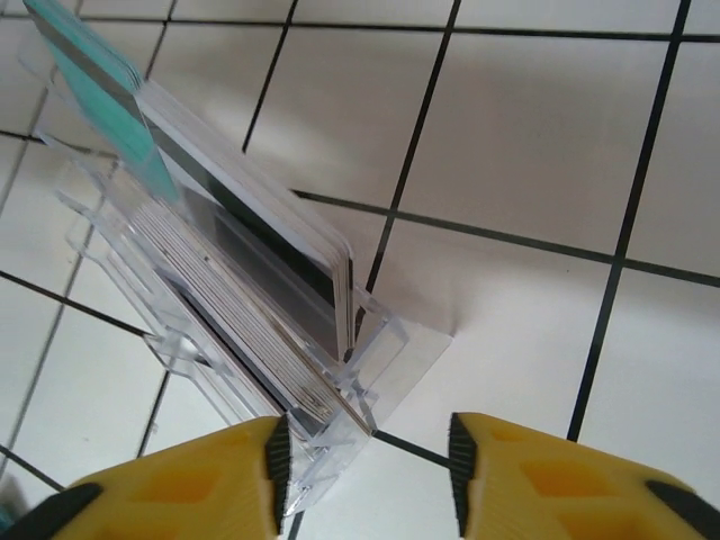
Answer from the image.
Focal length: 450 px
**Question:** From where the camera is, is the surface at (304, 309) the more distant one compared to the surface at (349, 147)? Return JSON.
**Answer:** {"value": false}

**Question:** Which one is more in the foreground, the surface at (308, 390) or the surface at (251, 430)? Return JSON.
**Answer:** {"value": "surface at (251, 430)"}

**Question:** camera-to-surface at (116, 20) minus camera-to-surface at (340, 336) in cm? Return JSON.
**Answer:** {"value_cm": 20.4}

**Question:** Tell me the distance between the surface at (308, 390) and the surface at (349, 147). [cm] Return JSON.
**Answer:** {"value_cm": 14.6}

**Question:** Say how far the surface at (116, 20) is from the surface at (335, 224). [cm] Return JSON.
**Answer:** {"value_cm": 25.2}

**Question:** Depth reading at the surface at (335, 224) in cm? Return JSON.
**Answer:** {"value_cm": 22.7}

